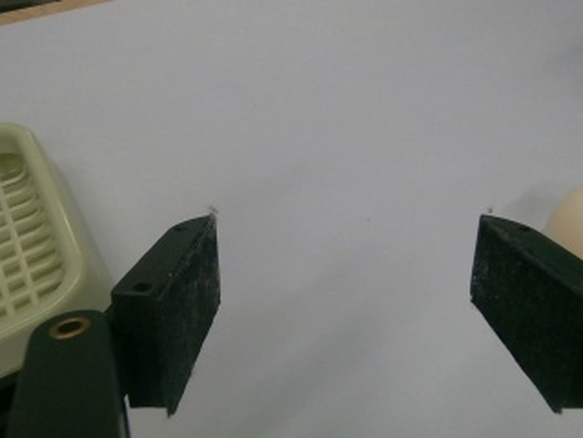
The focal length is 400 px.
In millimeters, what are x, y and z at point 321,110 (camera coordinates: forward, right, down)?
(265, 20, -73)

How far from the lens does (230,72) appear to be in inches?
11.43

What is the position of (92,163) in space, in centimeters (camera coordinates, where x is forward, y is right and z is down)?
(23.2, -11.5, -3.2)

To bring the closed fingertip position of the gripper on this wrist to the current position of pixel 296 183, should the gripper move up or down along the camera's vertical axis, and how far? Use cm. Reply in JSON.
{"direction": "up", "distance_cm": 2.8}

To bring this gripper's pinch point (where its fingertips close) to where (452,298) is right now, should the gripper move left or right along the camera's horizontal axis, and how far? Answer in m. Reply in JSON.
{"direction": "right", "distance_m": 0.062}

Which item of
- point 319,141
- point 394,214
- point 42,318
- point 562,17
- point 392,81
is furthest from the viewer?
point 562,17

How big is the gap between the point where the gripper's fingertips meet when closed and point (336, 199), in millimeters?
106

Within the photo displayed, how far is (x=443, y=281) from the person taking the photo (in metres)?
0.19

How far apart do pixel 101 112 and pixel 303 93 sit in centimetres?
13.4

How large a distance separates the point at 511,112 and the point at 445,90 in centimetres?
4.7

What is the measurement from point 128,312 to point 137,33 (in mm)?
316

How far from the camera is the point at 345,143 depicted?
0.24 metres

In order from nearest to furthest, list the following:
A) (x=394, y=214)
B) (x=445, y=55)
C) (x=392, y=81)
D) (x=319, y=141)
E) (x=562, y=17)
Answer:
1. (x=394, y=214)
2. (x=319, y=141)
3. (x=392, y=81)
4. (x=445, y=55)
5. (x=562, y=17)

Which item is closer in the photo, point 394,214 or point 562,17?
point 394,214

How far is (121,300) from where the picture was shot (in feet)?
0.23

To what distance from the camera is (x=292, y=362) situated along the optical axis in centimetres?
16.4

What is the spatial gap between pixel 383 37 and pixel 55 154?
0.26m

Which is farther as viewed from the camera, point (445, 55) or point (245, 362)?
point (445, 55)

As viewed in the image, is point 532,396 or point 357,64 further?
point 357,64

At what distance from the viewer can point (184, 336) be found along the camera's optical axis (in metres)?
0.08

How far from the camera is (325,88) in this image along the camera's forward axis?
0.28 m

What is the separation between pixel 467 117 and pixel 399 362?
0.18 m

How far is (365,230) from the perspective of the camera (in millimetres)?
204

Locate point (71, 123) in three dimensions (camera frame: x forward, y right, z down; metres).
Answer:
(0.253, -0.138, -0.060)

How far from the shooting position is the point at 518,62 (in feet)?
1.01

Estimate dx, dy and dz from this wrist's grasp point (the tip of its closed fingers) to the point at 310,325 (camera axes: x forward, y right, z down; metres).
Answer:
(0.060, -0.005, 0.039)

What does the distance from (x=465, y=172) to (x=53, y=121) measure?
0.843ft
